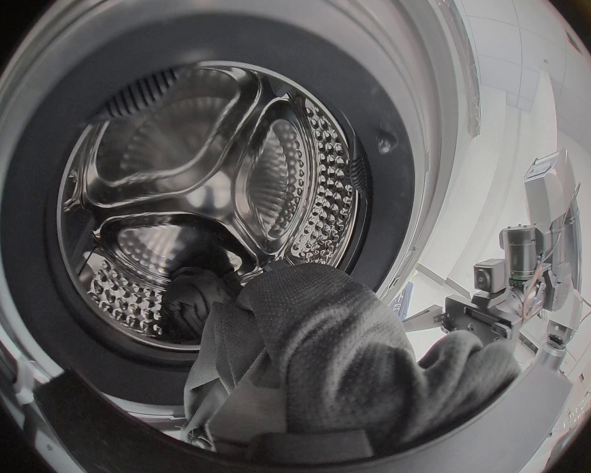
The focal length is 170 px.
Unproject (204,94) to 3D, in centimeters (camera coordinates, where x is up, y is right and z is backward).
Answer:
(25.1, -16.2, -22.3)

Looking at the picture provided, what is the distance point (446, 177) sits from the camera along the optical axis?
0.158 meters

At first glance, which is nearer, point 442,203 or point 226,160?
point 442,203

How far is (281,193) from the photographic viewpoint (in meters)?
0.387

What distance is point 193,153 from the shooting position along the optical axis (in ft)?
0.826

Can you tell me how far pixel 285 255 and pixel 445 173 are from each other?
377mm

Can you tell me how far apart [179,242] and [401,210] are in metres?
0.371

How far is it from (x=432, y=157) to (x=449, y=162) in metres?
0.056

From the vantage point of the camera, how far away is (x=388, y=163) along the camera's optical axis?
0.108 metres

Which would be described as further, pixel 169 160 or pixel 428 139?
pixel 169 160

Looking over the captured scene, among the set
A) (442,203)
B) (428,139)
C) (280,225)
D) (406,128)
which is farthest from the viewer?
(280,225)

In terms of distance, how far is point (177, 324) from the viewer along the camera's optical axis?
0.802ft

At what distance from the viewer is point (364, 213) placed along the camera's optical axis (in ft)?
0.582

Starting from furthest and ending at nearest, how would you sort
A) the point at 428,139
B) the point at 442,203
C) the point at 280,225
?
the point at 280,225 → the point at 442,203 → the point at 428,139

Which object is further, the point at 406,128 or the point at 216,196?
the point at 216,196

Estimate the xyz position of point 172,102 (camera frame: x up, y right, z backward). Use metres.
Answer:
(0.227, -0.211, -0.202)

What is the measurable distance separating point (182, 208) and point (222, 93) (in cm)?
22.5

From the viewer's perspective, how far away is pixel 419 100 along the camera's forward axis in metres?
0.078

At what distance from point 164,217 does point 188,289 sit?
0.462 ft

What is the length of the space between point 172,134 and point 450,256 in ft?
7.868

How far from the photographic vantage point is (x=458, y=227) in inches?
56.60

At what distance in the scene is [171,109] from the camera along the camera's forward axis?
0.207 m

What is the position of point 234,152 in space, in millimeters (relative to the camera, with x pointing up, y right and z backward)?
(153, -112, -283)
